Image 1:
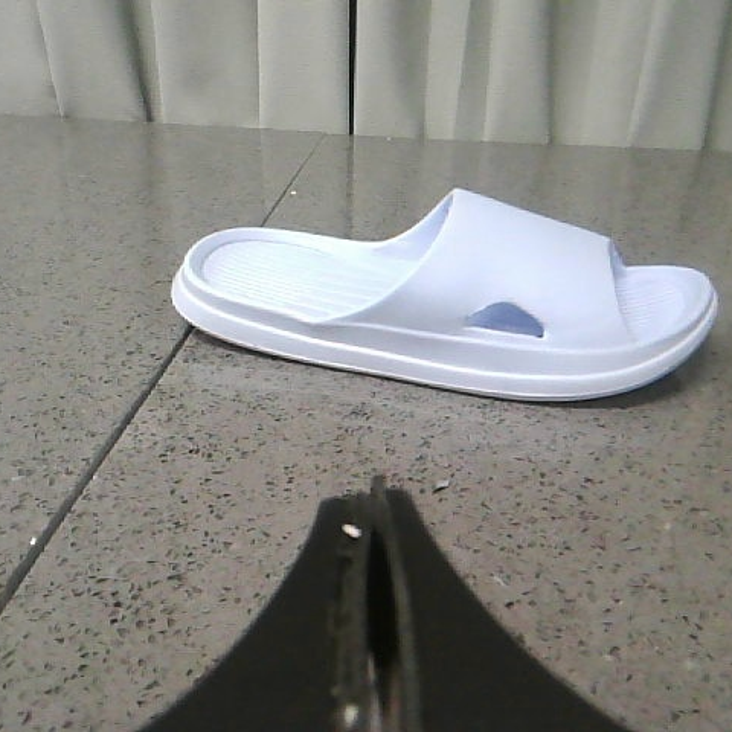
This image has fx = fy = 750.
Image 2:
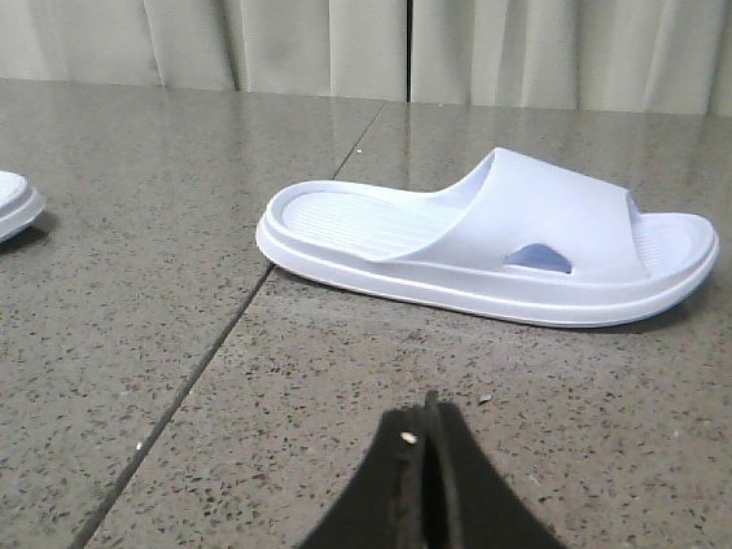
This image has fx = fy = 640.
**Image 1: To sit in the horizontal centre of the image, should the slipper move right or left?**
left

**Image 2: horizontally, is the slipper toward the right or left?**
right

